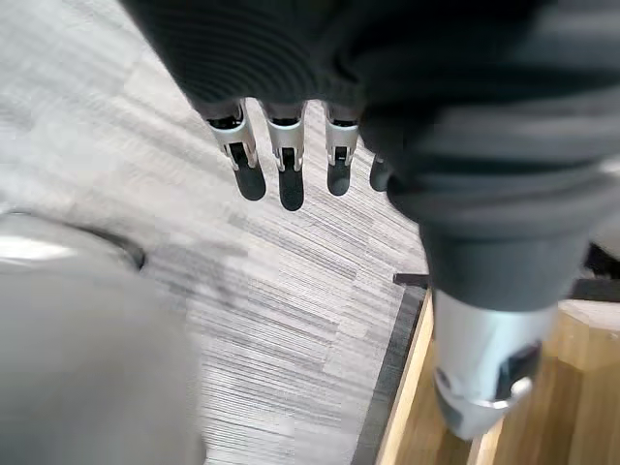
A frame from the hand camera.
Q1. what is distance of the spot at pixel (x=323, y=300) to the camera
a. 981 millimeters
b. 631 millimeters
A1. b

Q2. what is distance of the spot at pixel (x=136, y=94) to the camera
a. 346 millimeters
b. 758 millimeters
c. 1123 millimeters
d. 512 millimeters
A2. d

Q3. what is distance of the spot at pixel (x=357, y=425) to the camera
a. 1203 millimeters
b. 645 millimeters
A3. b

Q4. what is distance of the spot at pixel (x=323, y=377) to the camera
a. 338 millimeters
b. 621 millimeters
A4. b

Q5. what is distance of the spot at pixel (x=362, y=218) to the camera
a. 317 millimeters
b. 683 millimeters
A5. b

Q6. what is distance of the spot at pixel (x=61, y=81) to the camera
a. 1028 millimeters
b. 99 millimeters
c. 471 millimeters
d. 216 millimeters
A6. c

